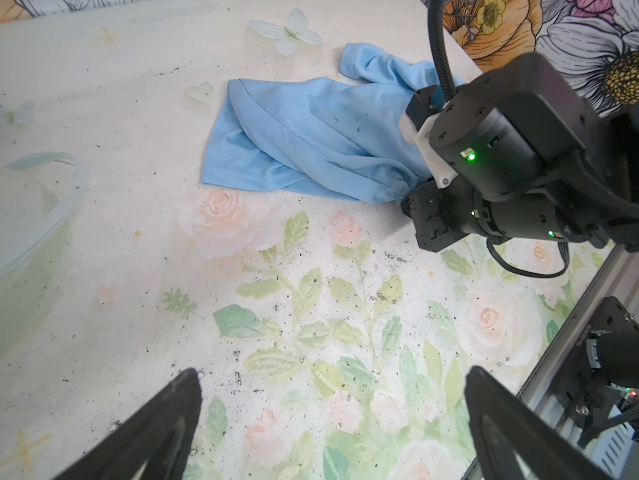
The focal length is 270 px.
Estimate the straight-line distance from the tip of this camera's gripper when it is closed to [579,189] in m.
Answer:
0.17

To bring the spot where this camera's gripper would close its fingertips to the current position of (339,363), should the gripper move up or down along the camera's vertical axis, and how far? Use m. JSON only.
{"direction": "down", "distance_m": 0.076}

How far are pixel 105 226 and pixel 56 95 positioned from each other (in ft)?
0.56

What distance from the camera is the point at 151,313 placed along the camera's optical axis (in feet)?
0.91

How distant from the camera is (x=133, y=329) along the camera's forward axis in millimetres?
271

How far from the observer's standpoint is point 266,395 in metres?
0.27

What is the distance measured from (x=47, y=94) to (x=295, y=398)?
424 millimetres

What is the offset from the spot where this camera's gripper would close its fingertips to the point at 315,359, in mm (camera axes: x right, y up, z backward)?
(-8, -71, -196)

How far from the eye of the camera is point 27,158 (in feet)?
0.99

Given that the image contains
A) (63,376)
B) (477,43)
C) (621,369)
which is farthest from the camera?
(477,43)

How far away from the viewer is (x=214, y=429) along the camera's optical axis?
0.26m

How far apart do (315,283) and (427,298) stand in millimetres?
146

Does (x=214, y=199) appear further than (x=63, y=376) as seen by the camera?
Yes

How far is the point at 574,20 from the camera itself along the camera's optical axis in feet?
1.42

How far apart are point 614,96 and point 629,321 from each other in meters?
0.36

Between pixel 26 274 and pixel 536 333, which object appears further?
pixel 536 333

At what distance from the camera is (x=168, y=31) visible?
39.1cm

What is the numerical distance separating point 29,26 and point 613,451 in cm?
88.4

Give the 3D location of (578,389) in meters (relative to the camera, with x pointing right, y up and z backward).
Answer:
(0.334, -0.179, -0.331)

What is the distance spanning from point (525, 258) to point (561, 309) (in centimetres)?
8.1

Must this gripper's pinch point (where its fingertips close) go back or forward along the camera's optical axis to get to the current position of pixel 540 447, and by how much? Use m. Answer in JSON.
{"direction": "back", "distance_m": 0.034}

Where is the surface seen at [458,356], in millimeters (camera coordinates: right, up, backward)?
(171, -132, -323)

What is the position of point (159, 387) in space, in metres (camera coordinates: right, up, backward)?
(-0.145, -0.125, -0.261)

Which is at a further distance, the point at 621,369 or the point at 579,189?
the point at 621,369

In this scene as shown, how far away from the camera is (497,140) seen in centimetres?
14.5

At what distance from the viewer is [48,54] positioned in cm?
34.2

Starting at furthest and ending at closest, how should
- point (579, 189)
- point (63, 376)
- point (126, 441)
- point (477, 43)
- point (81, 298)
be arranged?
1. point (477, 43)
2. point (81, 298)
3. point (63, 376)
4. point (579, 189)
5. point (126, 441)
